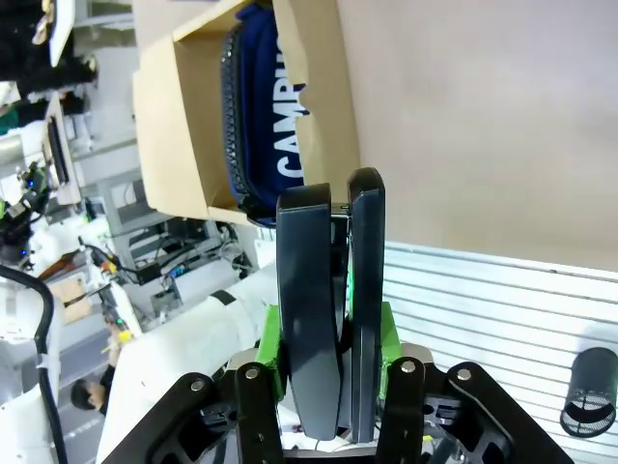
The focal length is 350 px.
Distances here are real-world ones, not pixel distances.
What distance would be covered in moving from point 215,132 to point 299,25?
180 mm

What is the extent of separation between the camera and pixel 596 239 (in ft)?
0.739

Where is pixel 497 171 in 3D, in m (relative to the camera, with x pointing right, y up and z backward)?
(0.162, 0.058, -0.269)

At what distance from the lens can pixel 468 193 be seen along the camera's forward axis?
0.293 metres

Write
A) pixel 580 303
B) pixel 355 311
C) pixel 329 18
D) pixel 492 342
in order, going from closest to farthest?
pixel 355 311
pixel 329 18
pixel 580 303
pixel 492 342

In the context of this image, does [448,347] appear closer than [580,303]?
No

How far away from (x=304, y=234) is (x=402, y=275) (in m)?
0.461

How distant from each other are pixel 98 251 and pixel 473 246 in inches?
76.60

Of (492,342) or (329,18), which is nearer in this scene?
(329,18)

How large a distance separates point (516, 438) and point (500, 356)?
474 millimetres

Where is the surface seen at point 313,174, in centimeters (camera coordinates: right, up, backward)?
(0.4, 5.7, -30.8)

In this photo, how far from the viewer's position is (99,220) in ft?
5.650

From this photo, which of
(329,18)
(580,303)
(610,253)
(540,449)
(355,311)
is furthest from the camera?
(580,303)

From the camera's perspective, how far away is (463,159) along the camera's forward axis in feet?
0.936

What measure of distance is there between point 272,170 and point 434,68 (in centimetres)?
17.5

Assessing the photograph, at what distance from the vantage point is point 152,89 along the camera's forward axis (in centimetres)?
40.9

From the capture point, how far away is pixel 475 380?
0.305ft

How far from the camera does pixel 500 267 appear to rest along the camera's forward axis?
0.294 metres

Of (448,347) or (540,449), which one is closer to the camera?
(540,449)

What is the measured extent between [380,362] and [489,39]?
0.267 m

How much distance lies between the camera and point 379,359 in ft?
0.389

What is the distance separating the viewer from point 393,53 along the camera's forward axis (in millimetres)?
290

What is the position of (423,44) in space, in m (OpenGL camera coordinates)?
(0.102, 0.172, -0.270)
